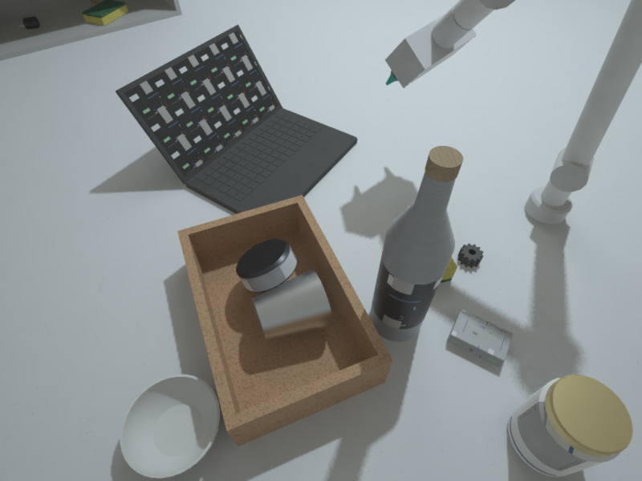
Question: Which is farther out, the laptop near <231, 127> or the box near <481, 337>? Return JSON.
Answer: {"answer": "laptop"}

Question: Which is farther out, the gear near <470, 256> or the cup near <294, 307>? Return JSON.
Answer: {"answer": "gear"}

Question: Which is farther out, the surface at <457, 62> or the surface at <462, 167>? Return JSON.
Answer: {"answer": "surface at <457, 62>"}

